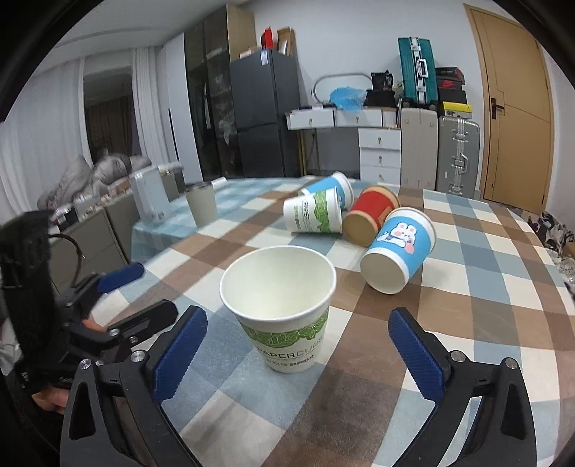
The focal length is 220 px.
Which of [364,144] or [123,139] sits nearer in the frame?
[364,144]

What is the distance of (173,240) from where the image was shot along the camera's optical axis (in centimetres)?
67.1

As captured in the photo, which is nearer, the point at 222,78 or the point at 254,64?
the point at 254,64

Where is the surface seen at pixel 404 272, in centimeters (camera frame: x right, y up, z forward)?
(10.9, -2.5, 20.3)

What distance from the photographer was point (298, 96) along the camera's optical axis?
8.681ft

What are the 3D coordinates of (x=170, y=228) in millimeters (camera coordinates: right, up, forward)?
(-467, 74, 720)

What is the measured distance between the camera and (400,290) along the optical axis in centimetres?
21.5

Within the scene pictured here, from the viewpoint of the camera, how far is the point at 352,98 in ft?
7.01

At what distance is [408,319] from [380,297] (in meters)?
0.15

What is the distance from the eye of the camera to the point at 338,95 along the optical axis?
2.19 m

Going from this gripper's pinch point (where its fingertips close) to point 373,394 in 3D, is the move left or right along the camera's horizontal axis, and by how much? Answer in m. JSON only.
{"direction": "right", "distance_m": 0.059}

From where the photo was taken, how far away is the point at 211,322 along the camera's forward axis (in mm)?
222

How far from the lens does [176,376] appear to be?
6.6 centimetres

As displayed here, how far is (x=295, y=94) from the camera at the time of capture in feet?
8.51

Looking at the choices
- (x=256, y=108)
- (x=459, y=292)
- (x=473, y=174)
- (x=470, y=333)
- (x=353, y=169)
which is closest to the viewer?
(x=470, y=333)

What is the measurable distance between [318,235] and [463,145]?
8.644 ft

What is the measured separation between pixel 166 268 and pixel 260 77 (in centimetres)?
279.7

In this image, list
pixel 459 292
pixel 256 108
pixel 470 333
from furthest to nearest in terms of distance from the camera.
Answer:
pixel 256 108
pixel 459 292
pixel 470 333

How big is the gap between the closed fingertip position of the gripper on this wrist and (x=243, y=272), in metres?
0.06

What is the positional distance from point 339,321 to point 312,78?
3.40 metres

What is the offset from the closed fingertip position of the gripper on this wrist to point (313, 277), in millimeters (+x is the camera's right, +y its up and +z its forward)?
(11, 15, 36)

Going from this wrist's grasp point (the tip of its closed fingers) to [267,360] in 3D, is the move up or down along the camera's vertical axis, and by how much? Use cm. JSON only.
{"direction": "down", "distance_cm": 5.3}

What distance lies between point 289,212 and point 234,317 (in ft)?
0.63

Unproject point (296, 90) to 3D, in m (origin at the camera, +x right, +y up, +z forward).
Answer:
(-0.005, 2.273, 2.586)

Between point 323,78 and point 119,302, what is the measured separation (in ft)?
11.10

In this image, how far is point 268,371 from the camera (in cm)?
16.8

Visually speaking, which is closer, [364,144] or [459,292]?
[459,292]
